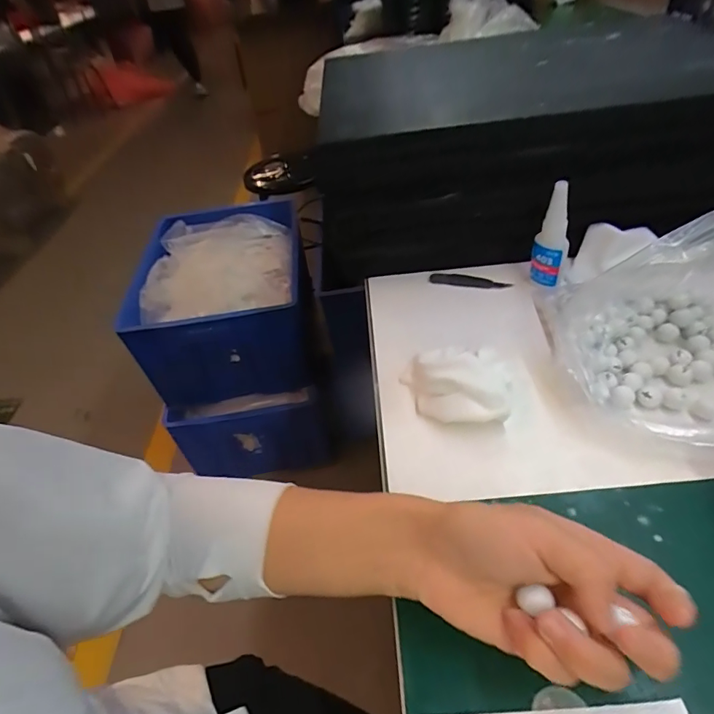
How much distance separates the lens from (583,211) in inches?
18.89

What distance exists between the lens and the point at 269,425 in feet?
3.810

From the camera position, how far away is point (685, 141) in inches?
17.22

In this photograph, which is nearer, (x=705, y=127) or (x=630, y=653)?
(x=630, y=653)

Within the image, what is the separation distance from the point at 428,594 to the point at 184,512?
17.1 centimetres

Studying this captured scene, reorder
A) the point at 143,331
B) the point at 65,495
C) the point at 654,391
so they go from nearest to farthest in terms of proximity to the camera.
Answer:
the point at 65,495, the point at 654,391, the point at 143,331

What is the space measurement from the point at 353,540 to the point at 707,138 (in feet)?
1.604

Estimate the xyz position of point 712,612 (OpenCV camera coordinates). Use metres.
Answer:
(0.203, 0.146, 0.263)

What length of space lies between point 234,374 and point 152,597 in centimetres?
85.0

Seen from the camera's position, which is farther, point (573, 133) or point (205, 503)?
point (573, 133)

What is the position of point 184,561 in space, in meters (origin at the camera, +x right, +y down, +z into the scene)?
(-0.112, 0.133, 0.299)

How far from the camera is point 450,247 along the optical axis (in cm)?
50.0

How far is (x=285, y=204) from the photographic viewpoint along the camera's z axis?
4.126 ft

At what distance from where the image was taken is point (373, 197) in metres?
0.459

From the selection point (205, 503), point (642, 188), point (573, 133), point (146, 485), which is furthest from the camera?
point (642, 188)

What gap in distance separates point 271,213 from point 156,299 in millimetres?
383

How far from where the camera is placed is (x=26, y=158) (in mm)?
2130

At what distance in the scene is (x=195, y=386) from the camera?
112.6cm

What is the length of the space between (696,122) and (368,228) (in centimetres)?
31.8

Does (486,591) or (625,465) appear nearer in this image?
(486,591)

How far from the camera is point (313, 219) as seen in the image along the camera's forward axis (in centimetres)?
118.5

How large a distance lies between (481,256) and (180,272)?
32.44 inches

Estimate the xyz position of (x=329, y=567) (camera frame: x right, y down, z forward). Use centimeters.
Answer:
(-1.6, 12.1, 26.5)
